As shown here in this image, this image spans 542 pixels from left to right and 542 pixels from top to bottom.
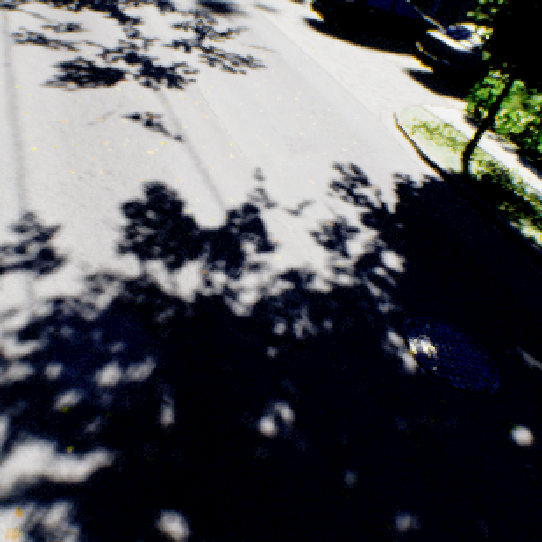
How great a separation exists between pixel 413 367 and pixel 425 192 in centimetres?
491

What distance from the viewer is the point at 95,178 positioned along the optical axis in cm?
732

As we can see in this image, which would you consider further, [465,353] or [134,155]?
[134,155]

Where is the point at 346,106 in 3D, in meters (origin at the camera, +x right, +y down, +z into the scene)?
(1.69, -3.86, 13.01)

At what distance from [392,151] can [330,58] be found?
559cm

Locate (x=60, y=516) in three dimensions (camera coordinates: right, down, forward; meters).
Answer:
(-1.49, 1.71, 3.95)

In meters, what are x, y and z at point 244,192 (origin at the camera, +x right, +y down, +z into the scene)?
(-0.43, -1.21, 8.38)

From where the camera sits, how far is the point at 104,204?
6.93 meters

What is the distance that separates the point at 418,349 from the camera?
6866 millimetres

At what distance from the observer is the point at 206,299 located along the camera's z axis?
623 cm

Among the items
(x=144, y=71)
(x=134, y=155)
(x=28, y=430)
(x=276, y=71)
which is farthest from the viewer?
(x=276, y=71)

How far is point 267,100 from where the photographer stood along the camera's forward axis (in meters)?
11.7

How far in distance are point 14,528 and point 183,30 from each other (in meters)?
12.8

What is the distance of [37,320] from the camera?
16.9 feet

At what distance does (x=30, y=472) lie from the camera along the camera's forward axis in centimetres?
408

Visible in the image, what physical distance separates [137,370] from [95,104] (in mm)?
5714

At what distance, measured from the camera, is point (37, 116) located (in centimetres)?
813

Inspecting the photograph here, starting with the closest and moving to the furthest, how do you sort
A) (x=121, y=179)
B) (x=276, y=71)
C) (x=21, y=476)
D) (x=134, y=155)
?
(x=21, y=476)
(x=121, y=179)
(x=134, y=155)
(x=276, y=71)

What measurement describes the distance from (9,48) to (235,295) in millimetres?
7139

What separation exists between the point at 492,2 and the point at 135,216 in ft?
27.5

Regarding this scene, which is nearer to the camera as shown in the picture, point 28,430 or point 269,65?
point 28,430

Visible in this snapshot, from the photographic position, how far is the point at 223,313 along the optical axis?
6.16 meters

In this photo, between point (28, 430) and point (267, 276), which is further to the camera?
point (267, 276)
